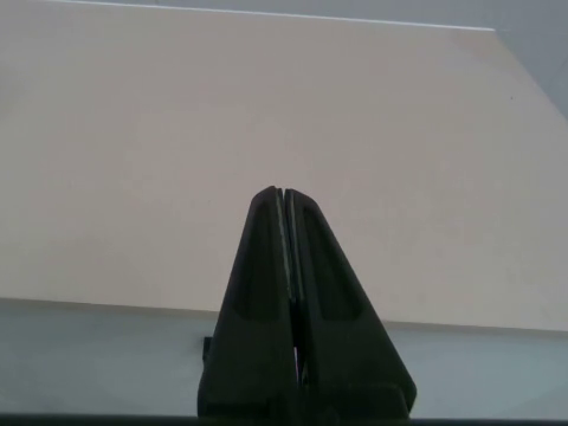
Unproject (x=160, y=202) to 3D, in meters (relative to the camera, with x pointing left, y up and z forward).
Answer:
(0.120, 0.010, 0.368)

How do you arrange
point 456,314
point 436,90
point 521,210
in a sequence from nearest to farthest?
point 456,314 → point 521,210 → point 436,90

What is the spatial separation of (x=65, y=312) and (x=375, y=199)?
1.020ft

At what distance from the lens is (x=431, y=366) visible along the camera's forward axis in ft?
1.292

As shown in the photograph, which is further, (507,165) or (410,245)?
(507,165)

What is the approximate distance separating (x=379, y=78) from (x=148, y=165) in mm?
343

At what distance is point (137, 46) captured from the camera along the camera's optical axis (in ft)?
1.755

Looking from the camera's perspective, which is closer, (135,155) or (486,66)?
(135,155)

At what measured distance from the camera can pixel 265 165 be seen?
1.372ft

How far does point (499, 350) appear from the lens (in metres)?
0.366

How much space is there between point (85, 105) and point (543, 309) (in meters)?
0.510

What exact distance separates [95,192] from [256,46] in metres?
0.338

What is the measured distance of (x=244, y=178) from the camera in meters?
0.402

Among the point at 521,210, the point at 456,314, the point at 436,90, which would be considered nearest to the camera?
the point at 456,314

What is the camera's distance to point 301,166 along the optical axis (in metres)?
0.423

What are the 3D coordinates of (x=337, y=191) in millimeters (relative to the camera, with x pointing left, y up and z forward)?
(-54, 23, 407)

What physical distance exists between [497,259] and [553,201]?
117 mm

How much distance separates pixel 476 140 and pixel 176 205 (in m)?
0.362

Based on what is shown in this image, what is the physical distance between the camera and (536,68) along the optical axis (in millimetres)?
750

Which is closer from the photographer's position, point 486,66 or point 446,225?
point 446,225

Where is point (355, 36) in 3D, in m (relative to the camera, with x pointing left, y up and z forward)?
(-0.112, 0.282, 0.626)

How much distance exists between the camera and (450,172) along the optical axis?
443 millimetres

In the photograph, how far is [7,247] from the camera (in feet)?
1.036
